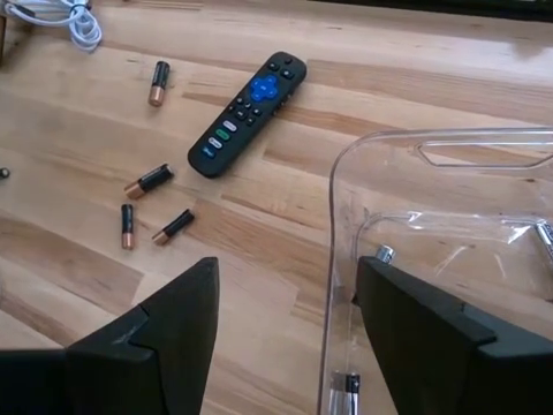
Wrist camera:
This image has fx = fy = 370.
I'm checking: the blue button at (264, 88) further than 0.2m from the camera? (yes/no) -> yes
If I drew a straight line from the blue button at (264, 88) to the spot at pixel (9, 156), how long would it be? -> 0.313m
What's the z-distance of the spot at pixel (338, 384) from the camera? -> 0.275m
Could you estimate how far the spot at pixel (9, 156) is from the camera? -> 0.419m
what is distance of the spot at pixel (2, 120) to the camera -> 0.440m
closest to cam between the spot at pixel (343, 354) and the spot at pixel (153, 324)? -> the spot at pixel (153, 324)
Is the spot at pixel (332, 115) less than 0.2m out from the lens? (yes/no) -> no
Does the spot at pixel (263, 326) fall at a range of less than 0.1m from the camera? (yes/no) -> no
